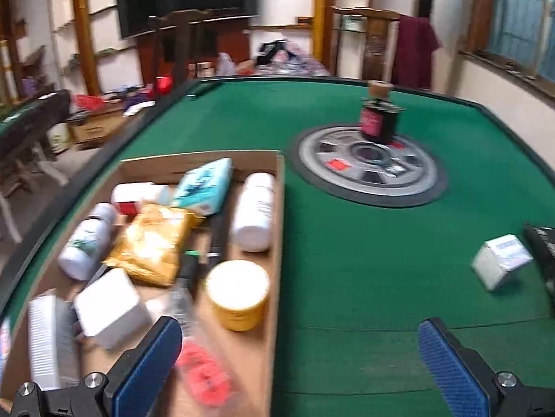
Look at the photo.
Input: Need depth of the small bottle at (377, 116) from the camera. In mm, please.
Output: 367 mm
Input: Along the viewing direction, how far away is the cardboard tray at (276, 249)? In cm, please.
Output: 19.7 cm
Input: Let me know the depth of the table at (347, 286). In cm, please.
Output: 22.1 cm
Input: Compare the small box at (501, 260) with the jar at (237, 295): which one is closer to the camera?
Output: the jar
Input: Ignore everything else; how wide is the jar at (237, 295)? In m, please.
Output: 0.039 m
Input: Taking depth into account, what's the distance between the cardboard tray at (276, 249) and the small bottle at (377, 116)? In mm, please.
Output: 278 mm
